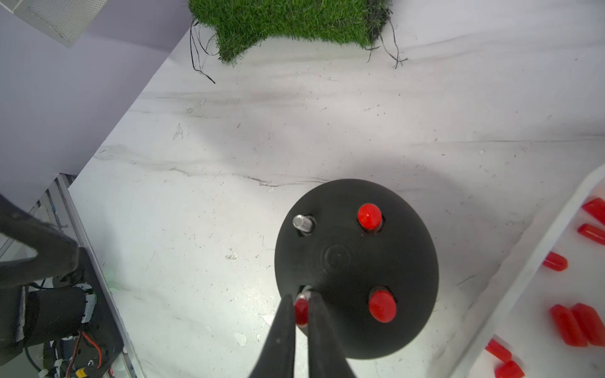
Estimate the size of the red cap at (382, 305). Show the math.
Physical size ≈ 1.2 cm
Endpoints: (369, 311), (395, 301)
Size in the image = √((395 - 369)² + (311 - 301)²) = 28 px
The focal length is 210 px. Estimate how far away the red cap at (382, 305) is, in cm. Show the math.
Distance = focal length · physical size / size in the image = 210 · 1.2 / 28 = 9.0 cm
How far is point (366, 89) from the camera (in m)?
0.275
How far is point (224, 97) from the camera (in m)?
0.360
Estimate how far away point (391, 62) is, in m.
0.273
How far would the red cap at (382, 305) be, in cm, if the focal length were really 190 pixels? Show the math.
Distance = focal length · physical size / size in the image = 190 · 1.2 / 28 = 8.1 cm
